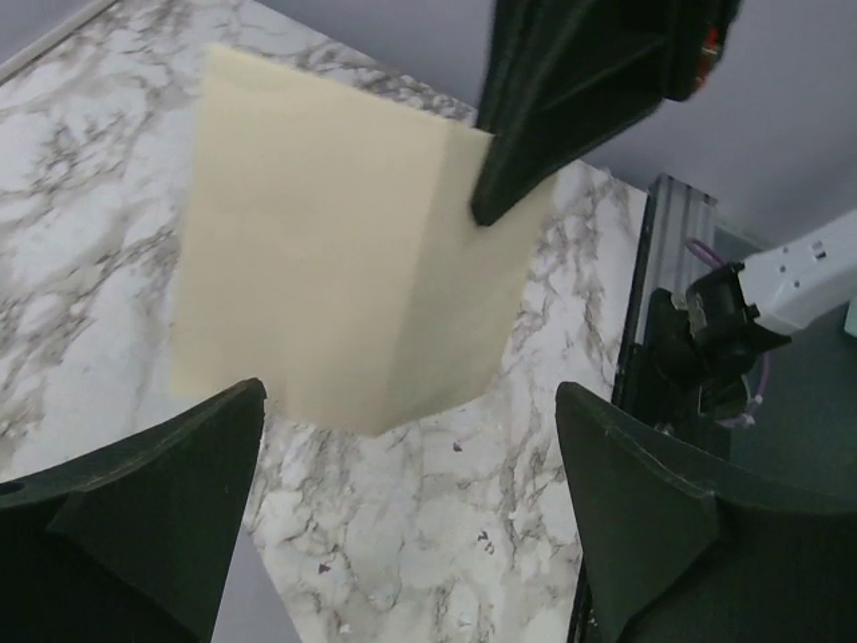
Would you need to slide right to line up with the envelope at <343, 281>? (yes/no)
no
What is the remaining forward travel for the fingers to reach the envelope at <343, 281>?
1.4 inches from the fingertips.
